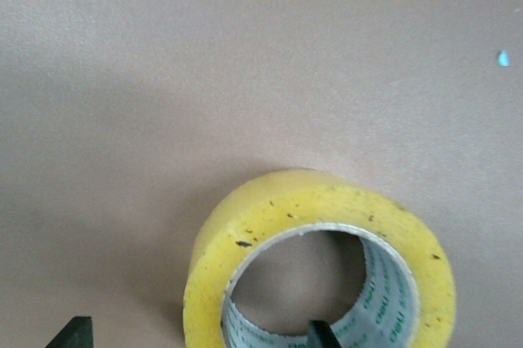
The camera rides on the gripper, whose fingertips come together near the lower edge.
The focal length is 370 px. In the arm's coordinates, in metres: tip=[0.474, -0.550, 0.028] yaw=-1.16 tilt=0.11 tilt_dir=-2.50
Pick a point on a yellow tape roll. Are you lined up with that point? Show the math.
Yellow tape roll: pixel (396, 329)
Where the gripper would land: (200, 339)
Gap right in the image ≈ 0.086 m
Gap up in the image ≈ 0.006 m
Image right, in the arm's axes = (cos(yaw), sin(yaw)) = (cos(-1.16), sin(-1.16)) = (0.399, -0.917)
Image up, in the arm's axes = (-sin(yaw), cos(yaw)) = (0.917, 0.399)
Move = gap right * image right + gap up * image up = 0.086 * (0.399, -0.917) + 0.006 * (0.917, 0.399) = (0.040, -0.076) m
Target = tip + move = (0.474, -0.550) + (0.040, -0.076) = (0.514, -0.626) m
Distance to move = sqrt(0.040^2 + (-0.076)^2) = 0.086 m
Lined up (within 0.02 m)? 0.086 >= 0.02, so no
